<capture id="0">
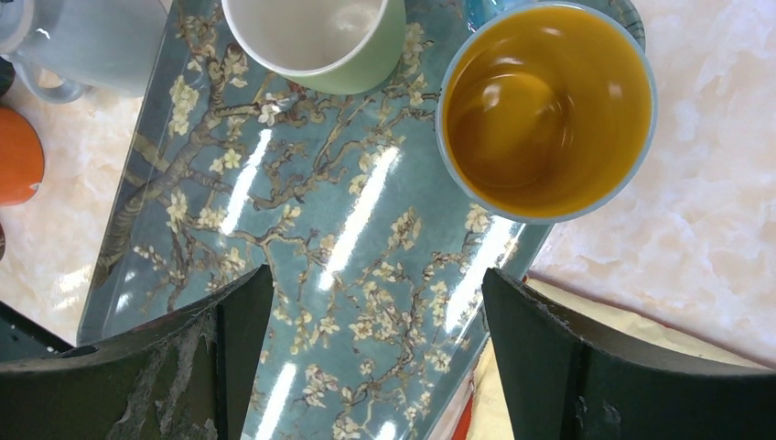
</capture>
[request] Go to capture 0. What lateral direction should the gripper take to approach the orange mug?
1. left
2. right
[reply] 1
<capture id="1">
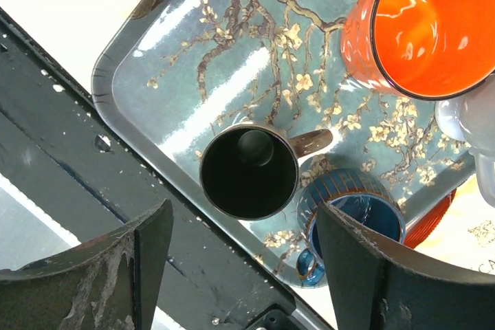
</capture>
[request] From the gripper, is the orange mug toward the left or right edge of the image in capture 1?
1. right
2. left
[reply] 1
